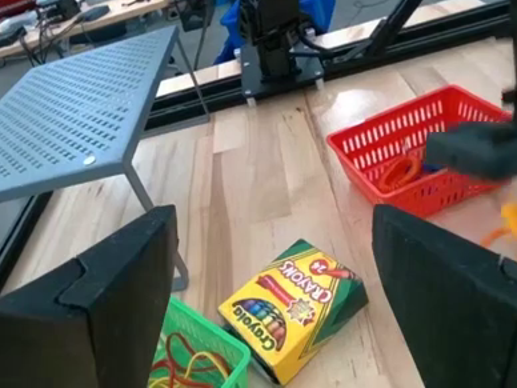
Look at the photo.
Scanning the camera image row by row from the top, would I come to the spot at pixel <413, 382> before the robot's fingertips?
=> No.
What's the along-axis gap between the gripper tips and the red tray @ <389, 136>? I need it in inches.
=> Around 13.5 in.
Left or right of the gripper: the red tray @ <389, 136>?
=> Right.
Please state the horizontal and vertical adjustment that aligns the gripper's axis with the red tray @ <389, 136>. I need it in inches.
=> Right 5.9 in, down 3.4 in.
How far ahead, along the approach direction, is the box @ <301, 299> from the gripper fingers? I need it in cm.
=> Around 17.8 cm.
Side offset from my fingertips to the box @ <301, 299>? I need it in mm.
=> Right 39 mm.
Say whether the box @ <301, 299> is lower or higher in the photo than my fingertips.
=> Lower.
